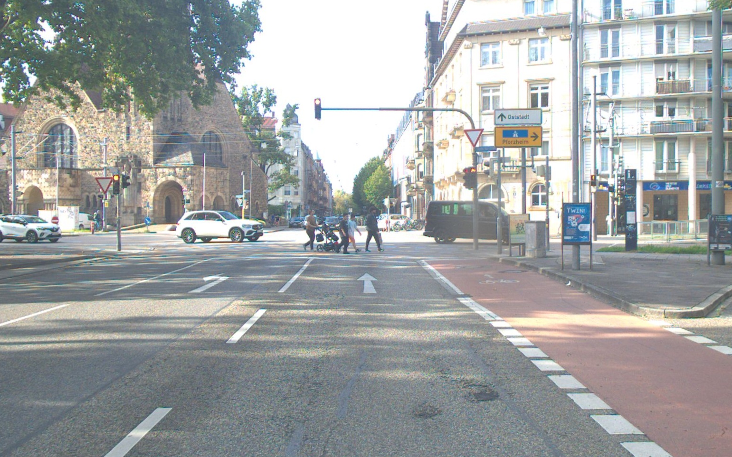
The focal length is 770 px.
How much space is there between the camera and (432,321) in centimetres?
1070

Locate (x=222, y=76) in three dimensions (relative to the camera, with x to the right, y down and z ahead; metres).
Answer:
(-5.88, -5.94, 31.63)

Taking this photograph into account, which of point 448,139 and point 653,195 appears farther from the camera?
point 448,139

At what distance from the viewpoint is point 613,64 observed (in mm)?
57428

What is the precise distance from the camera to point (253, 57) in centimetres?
3163

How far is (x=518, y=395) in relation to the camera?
635 centimetres

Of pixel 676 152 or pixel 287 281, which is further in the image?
pixel 676 152

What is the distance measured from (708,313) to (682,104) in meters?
49.6

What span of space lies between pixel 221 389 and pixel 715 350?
5.37 m

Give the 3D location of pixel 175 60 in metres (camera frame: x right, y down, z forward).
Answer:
(-7.11, -5.99, 28.78)

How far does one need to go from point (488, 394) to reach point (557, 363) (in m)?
1.46

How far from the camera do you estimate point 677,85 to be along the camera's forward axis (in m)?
55.3

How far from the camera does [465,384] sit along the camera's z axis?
6845mm

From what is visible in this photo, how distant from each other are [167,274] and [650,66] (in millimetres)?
47081

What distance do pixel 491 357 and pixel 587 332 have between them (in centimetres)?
225

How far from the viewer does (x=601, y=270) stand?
17.1 metres

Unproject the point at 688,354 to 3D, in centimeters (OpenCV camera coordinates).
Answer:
(346, 130, 816)

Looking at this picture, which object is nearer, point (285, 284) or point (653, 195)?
point (285, 284)

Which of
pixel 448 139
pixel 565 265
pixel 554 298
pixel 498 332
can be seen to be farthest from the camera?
pixel 448 139

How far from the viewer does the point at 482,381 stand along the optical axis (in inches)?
273

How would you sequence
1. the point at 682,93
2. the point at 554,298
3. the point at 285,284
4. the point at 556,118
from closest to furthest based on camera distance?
the point at 554,298 < the point at 285,284 < the point at 682,93 < the point at 556,118

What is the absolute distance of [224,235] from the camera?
131 ft

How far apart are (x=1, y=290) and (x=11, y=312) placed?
5208 mm
